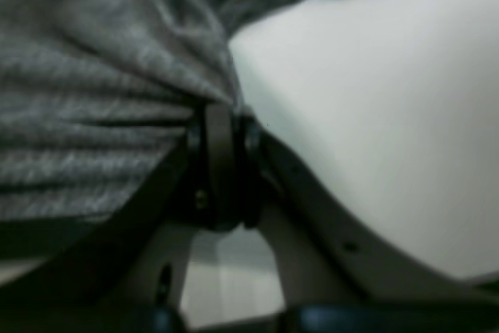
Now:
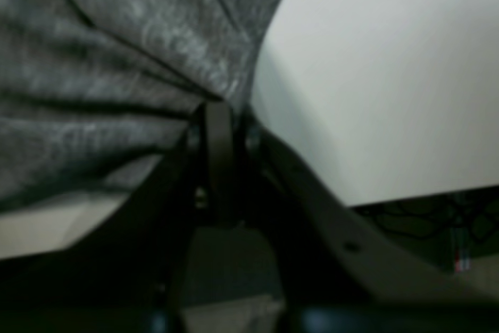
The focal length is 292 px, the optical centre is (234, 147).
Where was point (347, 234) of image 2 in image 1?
on the gripper
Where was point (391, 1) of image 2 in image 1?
[375, 116]
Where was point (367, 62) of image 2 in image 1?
[356, 171]
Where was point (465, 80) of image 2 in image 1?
[446, 183]
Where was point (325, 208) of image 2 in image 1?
on the gripper
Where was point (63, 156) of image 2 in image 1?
hidden
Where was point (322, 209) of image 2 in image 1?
on the gripper
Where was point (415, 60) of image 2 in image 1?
[399, 167]
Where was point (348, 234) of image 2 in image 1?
on the gripper
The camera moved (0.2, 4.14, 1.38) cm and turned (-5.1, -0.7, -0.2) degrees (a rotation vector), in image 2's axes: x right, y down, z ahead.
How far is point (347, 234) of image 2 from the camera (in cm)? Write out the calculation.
In image 1: it moves with the camera, so can't triangulate
Depth by eye ≈ 6.0 cm
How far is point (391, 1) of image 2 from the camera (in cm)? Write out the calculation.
In image 1: (375, 116)
Lens distortion: small
With the camera's turn undone = (375, 116) rotated by (5.1, 0.7, 0.2) degrees = (382, 90)
Shift in y = 90 − 1 = 89 px
Pixels from centre = 90 − 147 = -57 px
Depth = (focal length × move down − pixels from centre × move ahead) ÷ shift = (292 × 4.14 − (-57) × 1.38) ÷ 89 = (1208.88 − (-78.66)) ÷ 89 = 1287.54 ÷ 89 = 14.5 cm
